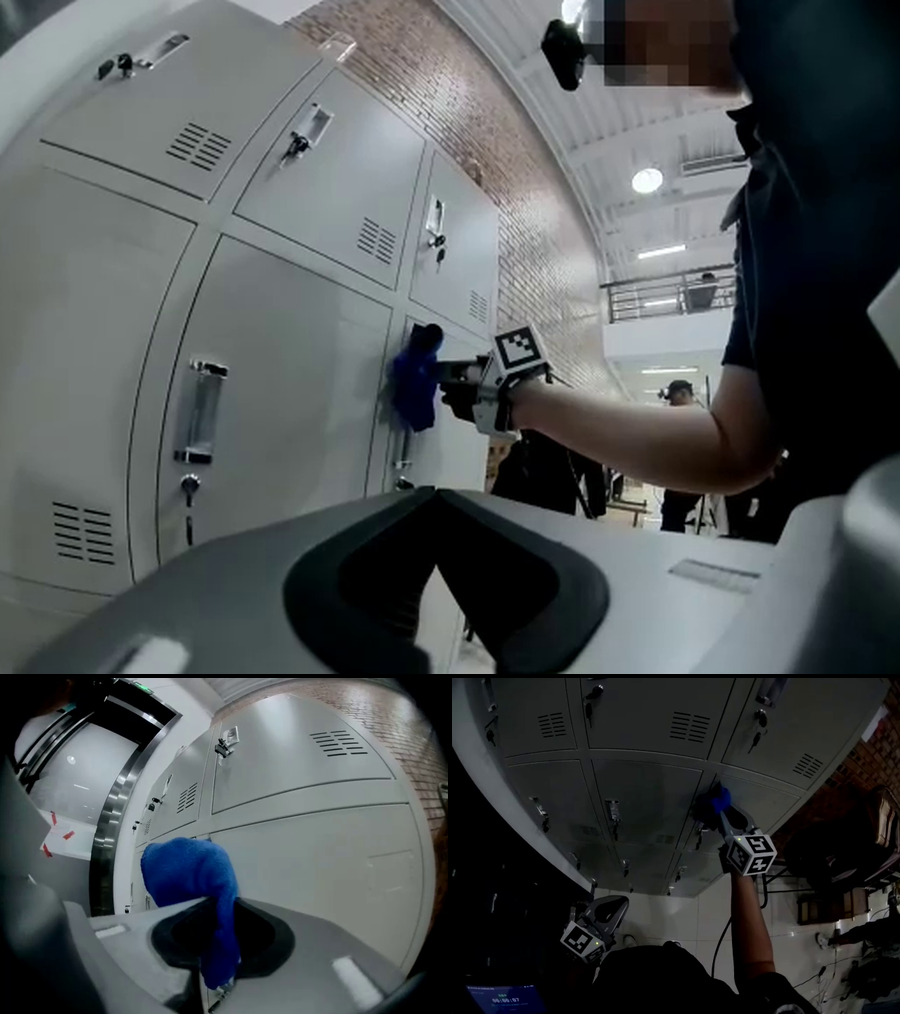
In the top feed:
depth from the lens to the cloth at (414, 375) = 0.408 m
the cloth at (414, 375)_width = 0.075 m
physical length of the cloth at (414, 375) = 0.169 m
